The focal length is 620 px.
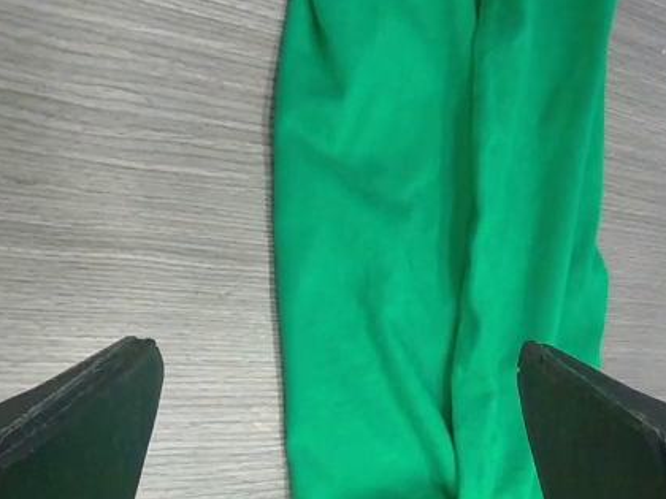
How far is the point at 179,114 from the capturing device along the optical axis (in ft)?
0.813

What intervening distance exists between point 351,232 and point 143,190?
8.9 cm

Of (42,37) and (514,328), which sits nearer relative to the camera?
(42,37)

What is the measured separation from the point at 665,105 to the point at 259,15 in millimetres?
253

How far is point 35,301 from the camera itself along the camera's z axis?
0.762 ft

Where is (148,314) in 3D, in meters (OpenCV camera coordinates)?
(-0.074, 0.026, 0.250)

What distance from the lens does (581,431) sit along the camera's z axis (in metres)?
0.107

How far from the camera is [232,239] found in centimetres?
26.2

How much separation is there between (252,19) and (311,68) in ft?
0.099

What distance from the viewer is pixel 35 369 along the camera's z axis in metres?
0.235

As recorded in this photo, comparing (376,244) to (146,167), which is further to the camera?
(376,244)

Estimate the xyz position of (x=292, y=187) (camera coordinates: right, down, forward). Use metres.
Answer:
(-0.017, -0.025, 0.261)

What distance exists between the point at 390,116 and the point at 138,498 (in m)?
0.196

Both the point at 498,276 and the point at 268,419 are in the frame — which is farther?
the point at 498,276

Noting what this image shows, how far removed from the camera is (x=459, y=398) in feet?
0.994

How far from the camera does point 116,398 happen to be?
12.0cm

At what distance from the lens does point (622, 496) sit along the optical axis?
0.091m

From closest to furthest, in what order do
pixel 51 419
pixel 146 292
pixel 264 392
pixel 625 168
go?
pixel 51 419
pixel 146 292
pixel 264 392
pixel 625 168

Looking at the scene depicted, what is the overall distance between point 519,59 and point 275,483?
0.232m

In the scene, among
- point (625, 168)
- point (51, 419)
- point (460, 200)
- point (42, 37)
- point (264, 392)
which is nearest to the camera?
point (51, 419)

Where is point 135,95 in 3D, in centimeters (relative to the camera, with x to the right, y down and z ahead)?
(-7.5, -5.8, 24.0)

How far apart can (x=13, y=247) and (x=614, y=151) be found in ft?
1.012

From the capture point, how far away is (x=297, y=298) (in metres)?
0.270
